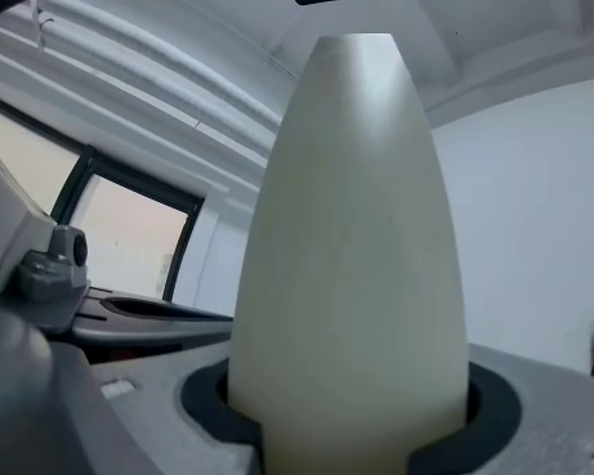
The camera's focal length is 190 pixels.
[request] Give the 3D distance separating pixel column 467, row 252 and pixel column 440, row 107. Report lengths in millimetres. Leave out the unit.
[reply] 1452
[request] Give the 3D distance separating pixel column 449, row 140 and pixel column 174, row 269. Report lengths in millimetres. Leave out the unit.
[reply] 2046
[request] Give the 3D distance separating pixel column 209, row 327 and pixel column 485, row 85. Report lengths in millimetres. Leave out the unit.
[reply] 2298
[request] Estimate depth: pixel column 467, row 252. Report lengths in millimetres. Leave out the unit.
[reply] 739
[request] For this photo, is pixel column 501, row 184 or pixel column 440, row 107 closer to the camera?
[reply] pixel column 501, row 184
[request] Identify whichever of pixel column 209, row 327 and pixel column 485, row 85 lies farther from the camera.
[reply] pixel column 485, row 85
